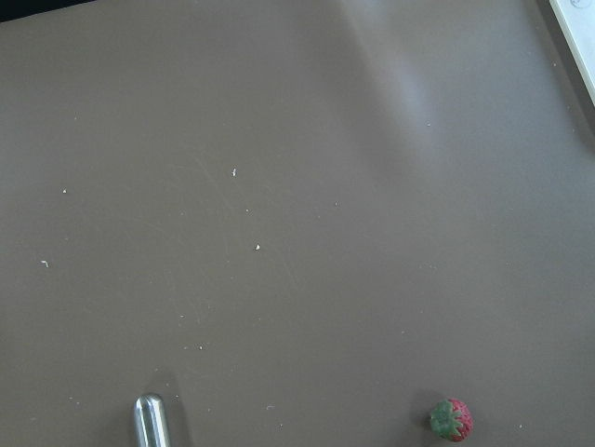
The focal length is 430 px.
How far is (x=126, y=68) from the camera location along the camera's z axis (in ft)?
1.318

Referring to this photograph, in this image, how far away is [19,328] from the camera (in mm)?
352

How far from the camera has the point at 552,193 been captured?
1.359ft

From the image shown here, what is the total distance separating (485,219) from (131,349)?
1.095 ft

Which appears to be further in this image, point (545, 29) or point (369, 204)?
point (545, 29)

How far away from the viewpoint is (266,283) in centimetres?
37.6

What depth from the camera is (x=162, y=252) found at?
0.373 metres

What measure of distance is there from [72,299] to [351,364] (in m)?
0.240

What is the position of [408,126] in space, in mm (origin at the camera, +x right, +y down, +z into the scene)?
(106, -96, 415)

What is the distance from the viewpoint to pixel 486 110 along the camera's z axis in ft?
1.394

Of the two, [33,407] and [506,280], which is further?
[506,280]

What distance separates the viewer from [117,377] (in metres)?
0.351

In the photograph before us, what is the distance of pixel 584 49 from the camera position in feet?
1.472

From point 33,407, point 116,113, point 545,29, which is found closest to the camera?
point 33,407

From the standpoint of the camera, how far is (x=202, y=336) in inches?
14.29

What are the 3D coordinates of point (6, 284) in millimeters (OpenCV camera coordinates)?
(-242, 48, 358)

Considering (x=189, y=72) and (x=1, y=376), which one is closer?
(x=1, y=376)

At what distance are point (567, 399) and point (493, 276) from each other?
124 mm

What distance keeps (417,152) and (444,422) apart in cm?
23.6

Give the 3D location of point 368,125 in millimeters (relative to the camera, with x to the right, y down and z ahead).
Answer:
(67, -96, 412)

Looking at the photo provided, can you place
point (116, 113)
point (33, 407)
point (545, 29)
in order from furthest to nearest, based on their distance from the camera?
1. point (545, 29)
2. point (116, 113)
3. point (33, 407)

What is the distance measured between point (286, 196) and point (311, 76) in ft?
0.397

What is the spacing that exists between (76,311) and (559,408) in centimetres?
42.2
